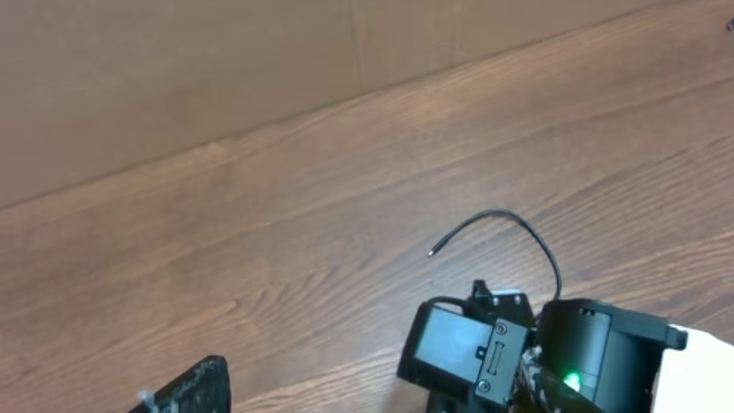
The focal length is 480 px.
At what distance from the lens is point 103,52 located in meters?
0.56

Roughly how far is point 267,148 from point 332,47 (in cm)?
17.5

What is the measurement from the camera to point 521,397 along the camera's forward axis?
91 mm

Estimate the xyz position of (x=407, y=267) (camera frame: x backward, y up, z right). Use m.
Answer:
(-0.609, -0.078, 0.052)

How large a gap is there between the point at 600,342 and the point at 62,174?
734 millimetres

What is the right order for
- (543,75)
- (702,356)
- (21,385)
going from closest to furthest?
1. (702,356)
2. (21,385)
3. (543,75)

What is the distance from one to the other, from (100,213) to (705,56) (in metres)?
0.93

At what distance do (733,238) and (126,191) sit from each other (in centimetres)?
82.2

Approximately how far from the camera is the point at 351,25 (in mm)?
631

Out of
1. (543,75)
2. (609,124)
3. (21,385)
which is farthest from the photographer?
(543,75)

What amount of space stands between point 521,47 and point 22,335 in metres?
0.82

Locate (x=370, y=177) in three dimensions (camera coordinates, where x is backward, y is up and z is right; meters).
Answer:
(-0.675, 0.040, 0.006)

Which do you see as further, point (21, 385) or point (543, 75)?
point (543, 75)

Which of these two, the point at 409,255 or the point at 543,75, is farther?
the point at 543,75

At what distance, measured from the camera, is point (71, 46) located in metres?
0.54

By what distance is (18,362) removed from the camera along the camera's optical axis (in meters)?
0.60

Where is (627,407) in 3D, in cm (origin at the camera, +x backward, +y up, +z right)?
(-21.4, -9.2, 12.0)

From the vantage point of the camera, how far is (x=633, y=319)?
0.23 metres

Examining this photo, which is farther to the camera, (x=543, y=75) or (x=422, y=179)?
(x=543, y=75)

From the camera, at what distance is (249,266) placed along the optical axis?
63.1cm

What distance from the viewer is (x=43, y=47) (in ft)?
1.75

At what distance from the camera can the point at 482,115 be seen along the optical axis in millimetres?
705

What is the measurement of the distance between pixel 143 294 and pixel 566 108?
0.64m
